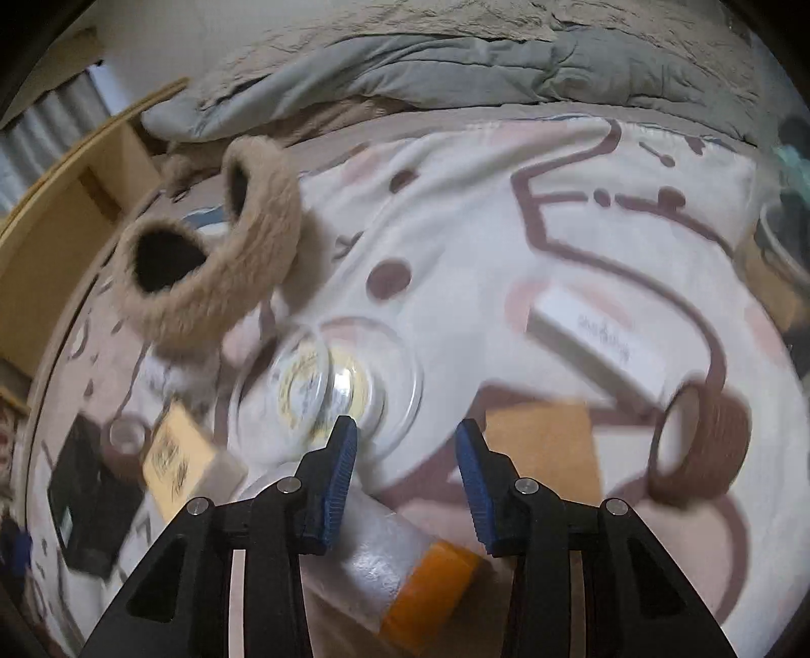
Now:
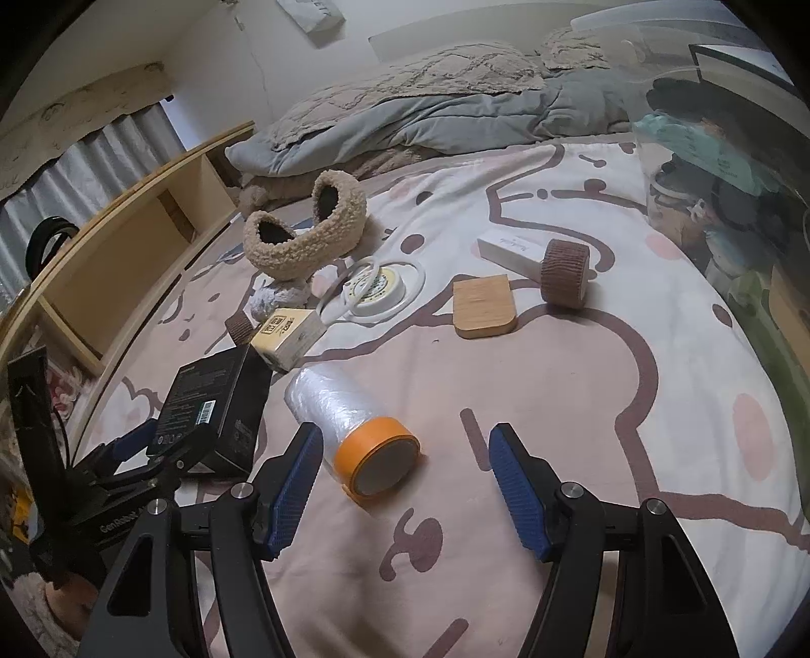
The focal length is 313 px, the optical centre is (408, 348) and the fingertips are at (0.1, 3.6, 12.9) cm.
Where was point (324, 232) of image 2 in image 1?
[220, 275]
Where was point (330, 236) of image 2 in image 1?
[232, 280]
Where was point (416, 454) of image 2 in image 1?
out of view
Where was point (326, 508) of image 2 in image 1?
out of view
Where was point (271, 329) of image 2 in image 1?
[161, 467]
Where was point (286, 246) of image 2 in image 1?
[160, 306]
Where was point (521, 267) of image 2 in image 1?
[607, 379]
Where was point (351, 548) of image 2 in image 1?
out of view
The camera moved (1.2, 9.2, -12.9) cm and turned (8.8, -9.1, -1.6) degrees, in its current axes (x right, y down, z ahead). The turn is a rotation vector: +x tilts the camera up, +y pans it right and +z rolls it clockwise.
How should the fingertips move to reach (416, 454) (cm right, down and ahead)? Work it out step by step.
In image 1: out of view, so can't triangulate
Depth by eye ~ 14.5 cm
Right of the camera ~ 0.4 cm
Down from the camera ~ 5.1 cm
From the fingertips = (right, down, depth) - fingertips = (0.4, 5.1, 14.5) - (0.1, 3.6, 12.9) = (0.3, 1.5, 1.6) cm
Between the fingers? maybe
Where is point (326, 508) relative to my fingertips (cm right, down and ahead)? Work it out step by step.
In image 1: out of view, so can't triangulate
Depth by eye ~ 14.9 cm
Right of the camera ~ -4.4 cm
Down from the camera ~ 8.6 cm
From the fingertips = (right, down, depth) - fingertips = (-4.4, 8.6, 14.9) - (0.1, 3.6, 12.9) = (-4.5, 5.0, 2.0) cm
Between the fingers? no
